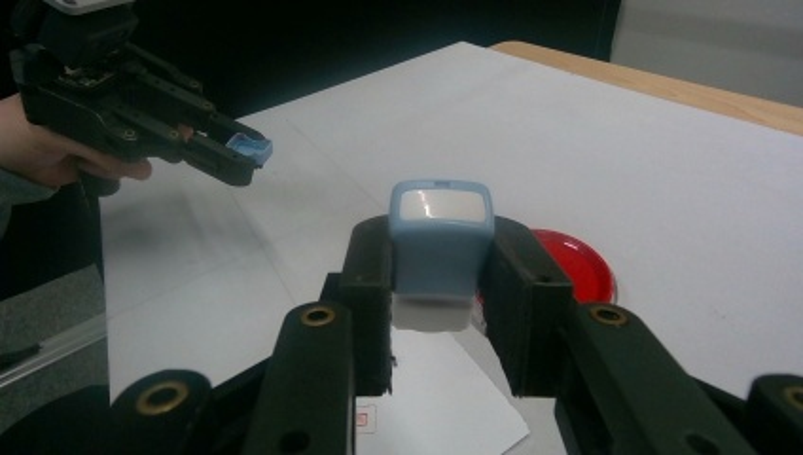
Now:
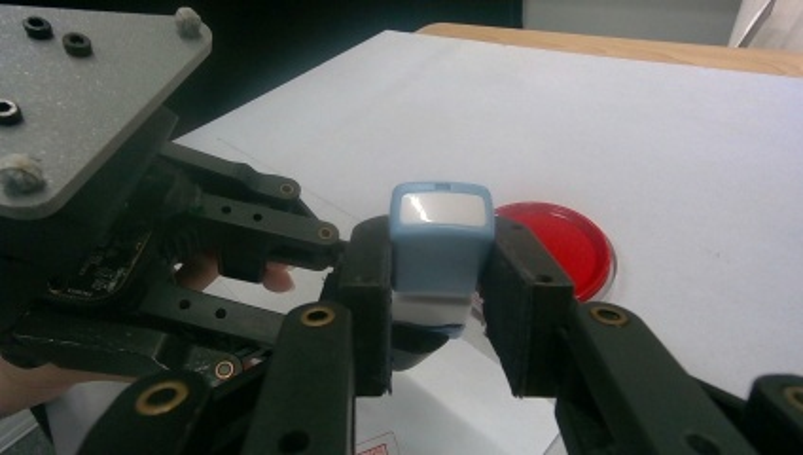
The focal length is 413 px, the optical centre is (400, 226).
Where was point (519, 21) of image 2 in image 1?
[607, 52]
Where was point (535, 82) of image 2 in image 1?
[591, 115]
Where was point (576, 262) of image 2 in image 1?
[577, 293]
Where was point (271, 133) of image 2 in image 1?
[333, 123]
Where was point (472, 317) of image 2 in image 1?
[473, 325]
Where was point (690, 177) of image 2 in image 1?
[720, 236]
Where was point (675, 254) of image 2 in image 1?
[679, 307]
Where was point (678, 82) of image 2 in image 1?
[740, 139]
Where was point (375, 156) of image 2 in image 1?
[421, 160]
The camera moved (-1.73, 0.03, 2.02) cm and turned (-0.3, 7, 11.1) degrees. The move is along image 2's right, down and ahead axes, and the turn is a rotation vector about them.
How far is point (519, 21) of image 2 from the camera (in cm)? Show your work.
In image 1: (607, 52)
Lens distortion: small
Without the rotation = (607, 52) rotated by (0.3, -7, -11.1) degrees = (513, 27)
Disparity in x = 513 - 519 = -6 px, too small to triangulate
Depth ≈ 163.9 cm
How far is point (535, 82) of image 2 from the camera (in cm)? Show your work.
In image 1: (591, 115)
Lens distortion: small
Without the rotation = (591, 115) rotated by (0.3, -7, -11.1) degrees = (510, 89)
Disparity in x = 510 - 535 = -25 px
Pixels from centre = 510 - 400 = 110 px
Depth = (focal length · move right - pixels from centre · move ahead) / disparity = (413 · (-1.73) - 110 · 2.02) / (-25) = (-714.49 - 222.2) / (-25) = -936.69 / (-25) = 37.5 cm
